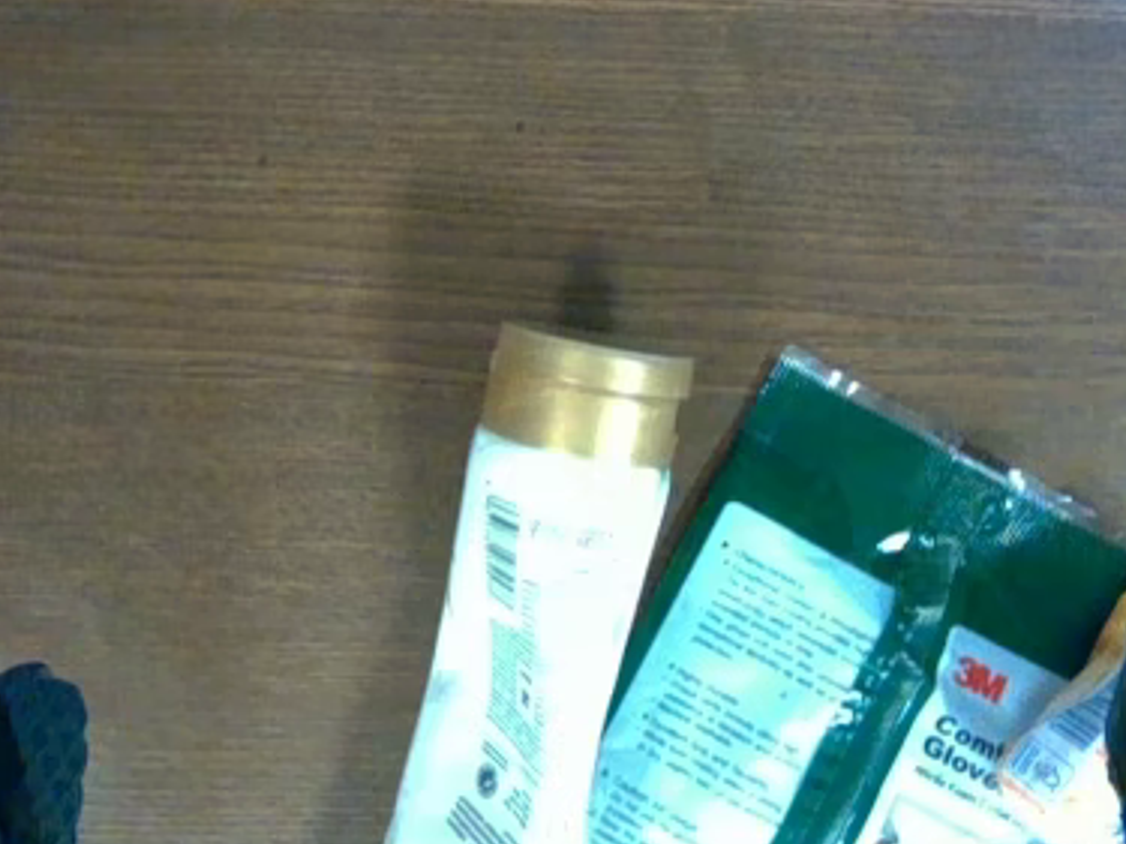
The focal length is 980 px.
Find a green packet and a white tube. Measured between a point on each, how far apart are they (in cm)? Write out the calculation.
Green packet: pixel (887, 593), depth ≈ 26.2 cm
White tube: pixel (569, 479), depth ≈ 21.7 cm
Offset in the image plane ≈ 9.3 cm
Depth offset = 26.2 − 21.7 = 4.5 cm
Total distance = √(offset in the image plane² + depth offset²) = √(9.3² + 4.5²) = 10.3 cm
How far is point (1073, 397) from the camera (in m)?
0.270
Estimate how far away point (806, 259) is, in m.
0.268
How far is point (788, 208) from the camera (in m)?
0.268
